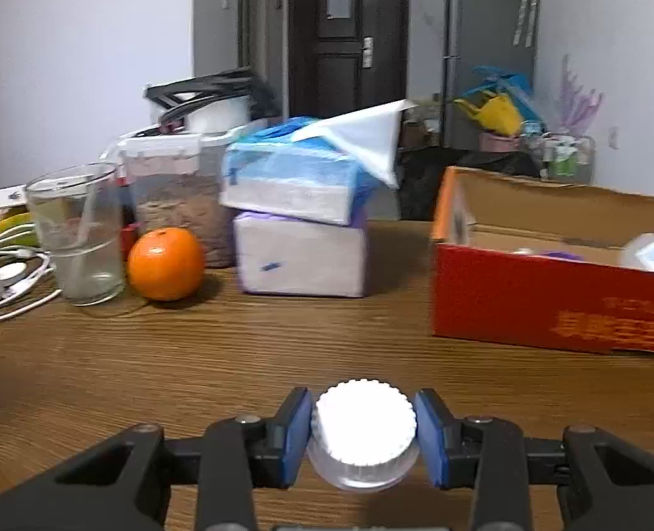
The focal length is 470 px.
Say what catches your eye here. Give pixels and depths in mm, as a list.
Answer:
- white cap [365,431]: 139 mm
- table [180,368]: 295 mm

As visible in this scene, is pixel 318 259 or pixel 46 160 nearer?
pixel 318 259

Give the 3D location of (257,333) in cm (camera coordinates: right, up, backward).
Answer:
(-5.0, -4.8, -33.2)

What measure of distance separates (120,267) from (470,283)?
29.4cm

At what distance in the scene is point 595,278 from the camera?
0.876 feet

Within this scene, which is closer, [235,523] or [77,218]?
[235,523]

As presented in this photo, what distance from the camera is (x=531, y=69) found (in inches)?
102.37

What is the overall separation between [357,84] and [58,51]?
2.898 m

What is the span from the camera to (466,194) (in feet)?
1.628

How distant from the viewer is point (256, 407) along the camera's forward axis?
0.262m

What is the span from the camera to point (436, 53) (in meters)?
4.219

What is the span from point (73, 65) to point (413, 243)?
281.9 centimetres

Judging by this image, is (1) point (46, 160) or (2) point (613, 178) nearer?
(2) point (613, 178)

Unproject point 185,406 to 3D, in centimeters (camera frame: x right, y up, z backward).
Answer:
(-8.5, -8.2, -26.3)

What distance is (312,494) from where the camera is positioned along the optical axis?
0.671 ft

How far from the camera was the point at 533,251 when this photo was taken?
45.9cm

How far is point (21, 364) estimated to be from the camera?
29.3 cm

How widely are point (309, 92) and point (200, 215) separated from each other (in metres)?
4.449
